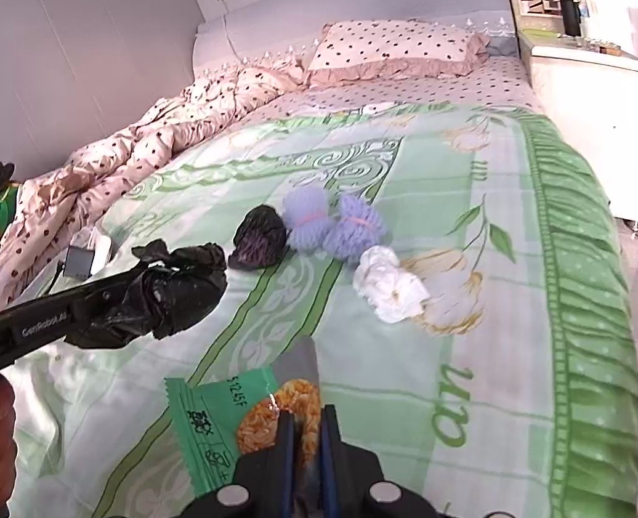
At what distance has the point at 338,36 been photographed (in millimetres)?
1614

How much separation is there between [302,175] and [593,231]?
0.47 m

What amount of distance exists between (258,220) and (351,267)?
0.429ft

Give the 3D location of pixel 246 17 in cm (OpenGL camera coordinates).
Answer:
(-43.8, 160.1, -207.1)

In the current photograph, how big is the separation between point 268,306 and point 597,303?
0.32m

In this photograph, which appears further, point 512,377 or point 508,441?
point 512,377

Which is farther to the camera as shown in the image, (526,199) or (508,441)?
(526,199)

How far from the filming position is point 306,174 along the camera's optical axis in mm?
658

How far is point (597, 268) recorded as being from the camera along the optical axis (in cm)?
29.4

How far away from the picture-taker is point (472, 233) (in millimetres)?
368

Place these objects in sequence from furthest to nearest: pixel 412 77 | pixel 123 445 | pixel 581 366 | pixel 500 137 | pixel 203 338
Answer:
1. pixel 412 77
2. pixel 500 137
3. pixel 203 338
4. pixel 123 445
5. pixel 581 366

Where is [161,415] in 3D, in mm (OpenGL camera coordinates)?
(-140, -134, -293)

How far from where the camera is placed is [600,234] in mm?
333

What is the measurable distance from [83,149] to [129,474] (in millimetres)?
1788

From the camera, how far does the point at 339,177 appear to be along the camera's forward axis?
0.60 m

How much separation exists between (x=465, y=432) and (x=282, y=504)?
17.9cm

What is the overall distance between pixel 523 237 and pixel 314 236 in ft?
0.75

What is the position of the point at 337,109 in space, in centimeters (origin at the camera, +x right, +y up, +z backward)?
(6.4, 49.1, -117.4)

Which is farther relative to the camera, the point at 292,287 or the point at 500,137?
the point at 500,137

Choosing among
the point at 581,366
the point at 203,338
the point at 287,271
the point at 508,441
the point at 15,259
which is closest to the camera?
the point at 508,441

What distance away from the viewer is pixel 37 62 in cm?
136.9

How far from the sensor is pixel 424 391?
0.24 metres

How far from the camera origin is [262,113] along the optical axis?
1.47m
